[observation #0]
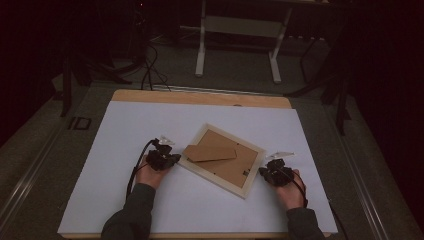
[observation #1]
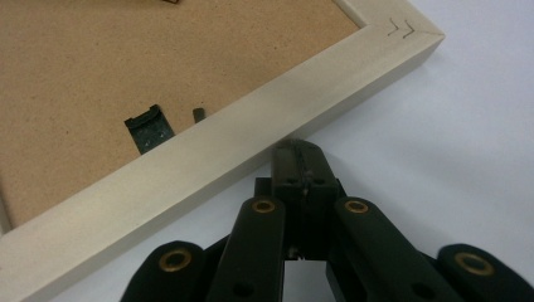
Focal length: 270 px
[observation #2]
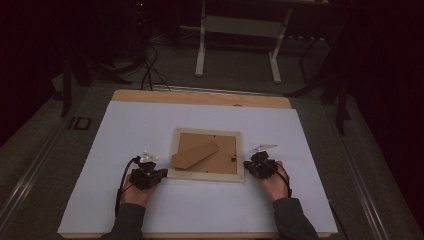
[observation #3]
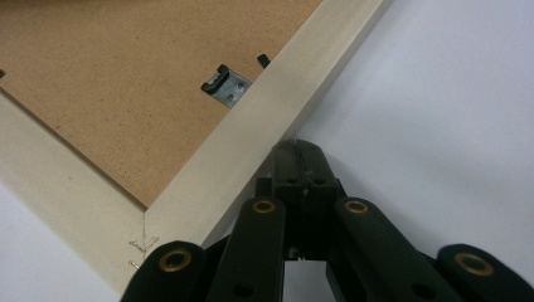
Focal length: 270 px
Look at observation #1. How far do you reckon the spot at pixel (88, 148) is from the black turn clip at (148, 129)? roughly 27 mm
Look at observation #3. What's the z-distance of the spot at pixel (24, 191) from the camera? roughly 99 mm
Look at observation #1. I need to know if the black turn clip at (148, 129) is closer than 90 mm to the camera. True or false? false
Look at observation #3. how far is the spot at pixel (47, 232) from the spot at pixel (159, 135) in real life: roughly 52 mm
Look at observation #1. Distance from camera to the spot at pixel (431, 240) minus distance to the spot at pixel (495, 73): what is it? roughly -23 mm
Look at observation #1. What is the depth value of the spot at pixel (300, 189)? roughly 76 mm
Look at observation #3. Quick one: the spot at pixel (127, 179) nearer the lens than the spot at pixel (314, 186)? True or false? false
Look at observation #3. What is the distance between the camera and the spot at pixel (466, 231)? roughly 103 mm
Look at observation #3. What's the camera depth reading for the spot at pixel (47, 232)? roughly 92 mm
